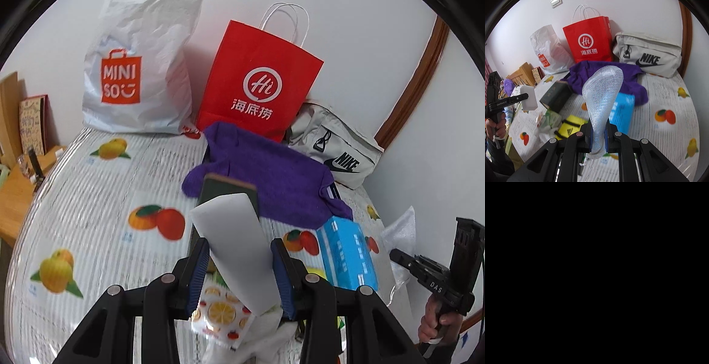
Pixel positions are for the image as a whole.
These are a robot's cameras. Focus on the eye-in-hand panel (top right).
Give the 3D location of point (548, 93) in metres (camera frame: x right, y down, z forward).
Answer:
(-0.196, -0.006, 0.293)

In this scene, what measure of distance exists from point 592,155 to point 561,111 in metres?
0.24

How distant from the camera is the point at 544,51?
1.212ft

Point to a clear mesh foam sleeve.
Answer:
(604, 95)

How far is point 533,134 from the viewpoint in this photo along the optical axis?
24.3cm

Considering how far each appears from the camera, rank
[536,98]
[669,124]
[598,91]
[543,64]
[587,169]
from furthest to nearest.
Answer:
[543,64] > [536,98] > [669,124] > [587,169] > [598,91]

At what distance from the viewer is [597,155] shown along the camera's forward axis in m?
0.10

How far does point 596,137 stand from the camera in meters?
0.09

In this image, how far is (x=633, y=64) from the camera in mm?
364

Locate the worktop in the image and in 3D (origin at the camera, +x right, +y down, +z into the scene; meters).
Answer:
(667,91), at (0.275, -0.017, 0.266)

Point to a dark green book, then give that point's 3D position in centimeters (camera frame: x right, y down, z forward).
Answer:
[556,95], at (-14.9, 0.0, 28.0)

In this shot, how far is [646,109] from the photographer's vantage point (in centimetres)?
24.0

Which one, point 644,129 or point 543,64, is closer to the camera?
point 644,129

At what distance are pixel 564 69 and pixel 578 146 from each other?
1.677 ft

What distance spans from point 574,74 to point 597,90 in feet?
1.15

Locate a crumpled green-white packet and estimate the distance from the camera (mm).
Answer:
(551,120), 242 mm

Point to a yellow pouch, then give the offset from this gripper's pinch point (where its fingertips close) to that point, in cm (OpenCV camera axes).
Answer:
[569,126], offset (-8.5, 5.1, 9.5)

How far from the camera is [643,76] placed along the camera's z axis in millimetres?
350

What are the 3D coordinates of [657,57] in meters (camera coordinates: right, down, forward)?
(0.250, -0.160, 0.283)

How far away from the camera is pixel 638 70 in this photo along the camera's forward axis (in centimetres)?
33.0

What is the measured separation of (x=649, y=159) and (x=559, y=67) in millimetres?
555

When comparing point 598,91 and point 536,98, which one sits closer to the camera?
point 598,91
